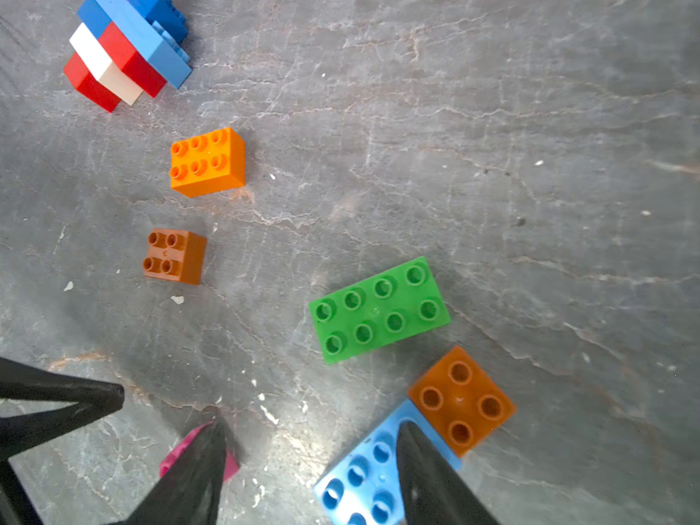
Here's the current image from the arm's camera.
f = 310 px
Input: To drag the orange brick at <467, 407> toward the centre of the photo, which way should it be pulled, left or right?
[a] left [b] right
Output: [a]
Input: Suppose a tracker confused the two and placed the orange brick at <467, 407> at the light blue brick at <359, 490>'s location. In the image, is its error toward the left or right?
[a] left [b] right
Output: [a]
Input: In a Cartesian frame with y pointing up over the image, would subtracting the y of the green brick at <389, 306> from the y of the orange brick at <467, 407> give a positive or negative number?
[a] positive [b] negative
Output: [b]
